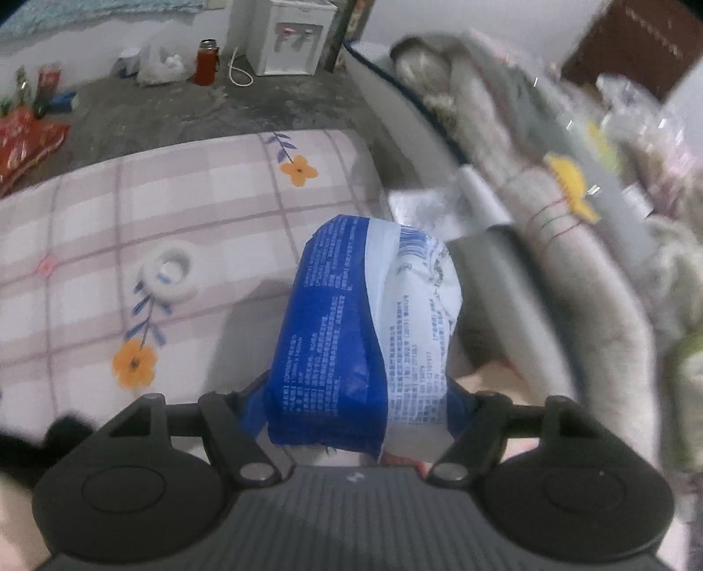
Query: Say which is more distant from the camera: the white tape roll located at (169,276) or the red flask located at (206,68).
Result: The red flask is the farther one.
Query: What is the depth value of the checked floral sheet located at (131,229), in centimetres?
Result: It's roughly 22.2 cm from the lens.
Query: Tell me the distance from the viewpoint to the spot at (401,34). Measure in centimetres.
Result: Around 120.0 cm.
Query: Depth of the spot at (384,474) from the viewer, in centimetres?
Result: About 6.2 cm.
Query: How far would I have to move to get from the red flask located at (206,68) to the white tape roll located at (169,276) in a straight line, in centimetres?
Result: Just about 115.3 cm.
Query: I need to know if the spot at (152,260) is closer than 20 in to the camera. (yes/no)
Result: Yes.
